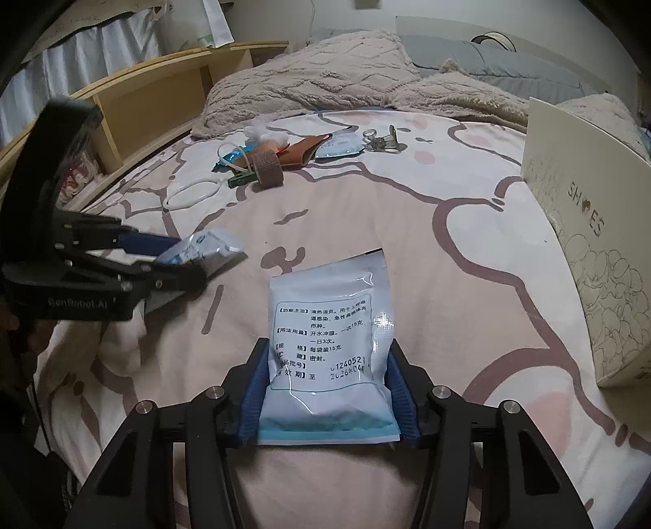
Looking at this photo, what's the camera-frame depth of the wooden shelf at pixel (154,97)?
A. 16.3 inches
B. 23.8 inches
B. 23.8 inches
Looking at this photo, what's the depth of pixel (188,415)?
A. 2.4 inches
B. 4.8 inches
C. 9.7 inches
A. 2.4 inches
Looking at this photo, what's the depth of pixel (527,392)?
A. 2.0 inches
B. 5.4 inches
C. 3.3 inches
C. 3.3 inches
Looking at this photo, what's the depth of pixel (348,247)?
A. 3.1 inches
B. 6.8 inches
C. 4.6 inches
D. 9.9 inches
B. 6.8 inches
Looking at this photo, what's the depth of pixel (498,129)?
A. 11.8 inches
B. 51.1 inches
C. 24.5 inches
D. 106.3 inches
A. 11.8 inches
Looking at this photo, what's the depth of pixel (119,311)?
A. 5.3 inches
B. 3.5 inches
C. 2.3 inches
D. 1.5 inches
B. 3.5 inches
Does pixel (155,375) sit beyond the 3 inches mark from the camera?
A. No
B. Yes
B. Yes
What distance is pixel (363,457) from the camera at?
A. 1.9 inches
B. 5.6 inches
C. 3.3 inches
C. 3.3 inches
